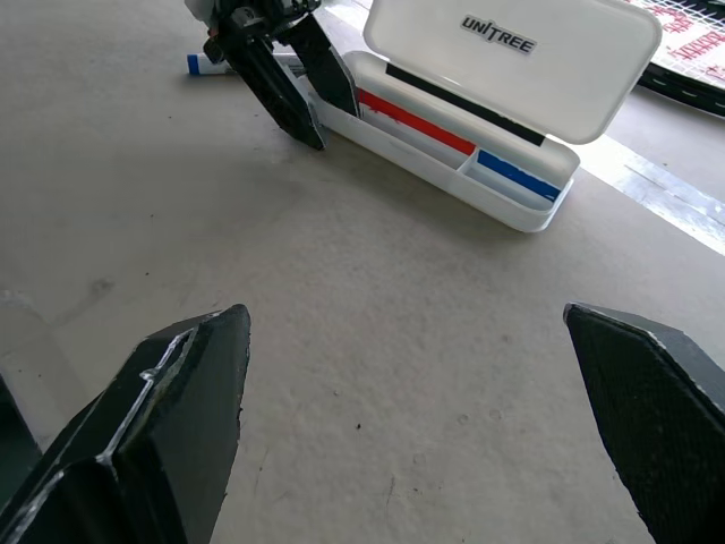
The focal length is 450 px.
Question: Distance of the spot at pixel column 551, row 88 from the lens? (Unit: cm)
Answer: about 27 cm

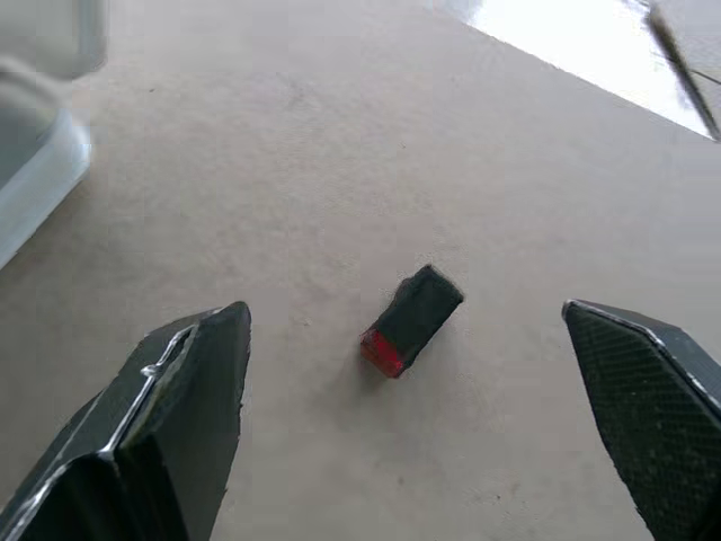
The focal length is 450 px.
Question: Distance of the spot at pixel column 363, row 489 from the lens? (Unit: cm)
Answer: about 12 cm

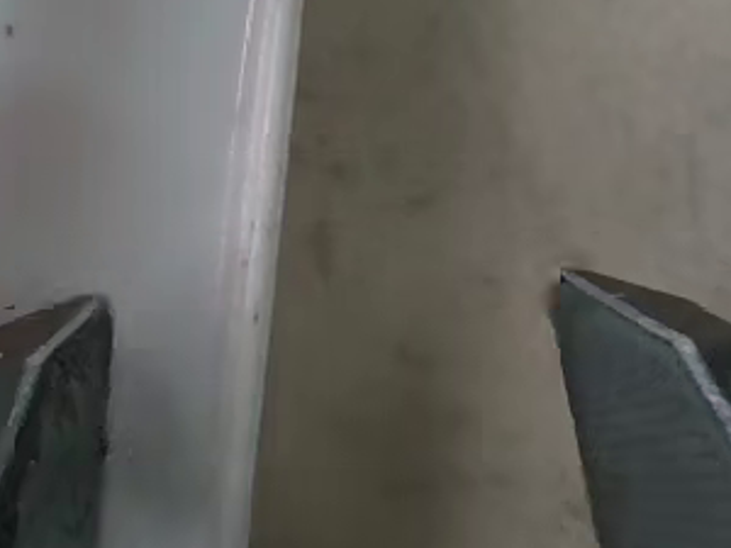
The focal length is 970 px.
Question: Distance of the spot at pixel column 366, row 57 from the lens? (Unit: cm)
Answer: about 12 cm

